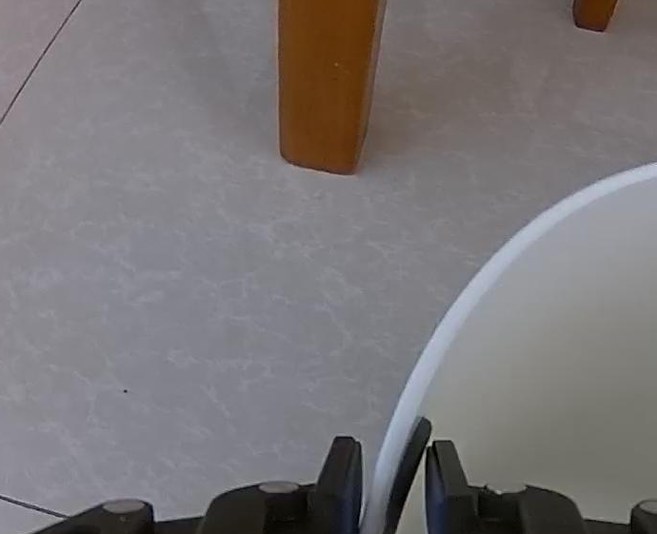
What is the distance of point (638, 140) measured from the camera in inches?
16.94

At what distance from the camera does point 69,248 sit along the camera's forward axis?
399 mm

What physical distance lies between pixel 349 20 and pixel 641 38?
33.6 cm

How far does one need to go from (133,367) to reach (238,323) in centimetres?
7.1

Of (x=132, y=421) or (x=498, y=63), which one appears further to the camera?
(x=498, y=63)

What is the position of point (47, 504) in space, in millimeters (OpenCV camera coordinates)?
(-170, 137, 314)

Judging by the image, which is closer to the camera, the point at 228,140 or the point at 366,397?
the point at 366,397

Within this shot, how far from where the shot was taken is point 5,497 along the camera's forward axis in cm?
31.6

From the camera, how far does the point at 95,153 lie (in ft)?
1.444

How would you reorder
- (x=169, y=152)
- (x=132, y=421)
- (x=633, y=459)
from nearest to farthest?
(x=633, y=459) → (x=132, y=421) → (x=169, y=152)

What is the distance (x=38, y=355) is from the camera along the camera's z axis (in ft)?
1.184

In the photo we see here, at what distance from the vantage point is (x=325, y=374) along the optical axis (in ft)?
1.141

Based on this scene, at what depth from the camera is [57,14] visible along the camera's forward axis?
53.8 cm

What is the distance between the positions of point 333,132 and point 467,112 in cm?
11.8

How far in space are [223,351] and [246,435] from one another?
5.3 cm

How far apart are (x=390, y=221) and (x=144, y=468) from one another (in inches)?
8.65

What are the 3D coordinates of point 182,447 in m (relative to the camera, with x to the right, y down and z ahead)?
(-0.085, 0.102, 0.330)

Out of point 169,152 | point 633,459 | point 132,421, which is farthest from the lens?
point 169,152

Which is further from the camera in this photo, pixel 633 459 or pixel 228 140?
pixel 228 140

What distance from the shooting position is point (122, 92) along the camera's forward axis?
1.549 feet

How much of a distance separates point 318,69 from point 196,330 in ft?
0.575

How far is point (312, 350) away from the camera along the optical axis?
356 mm

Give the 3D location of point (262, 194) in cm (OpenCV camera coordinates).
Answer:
(-4.6, -4.9, 41.3)
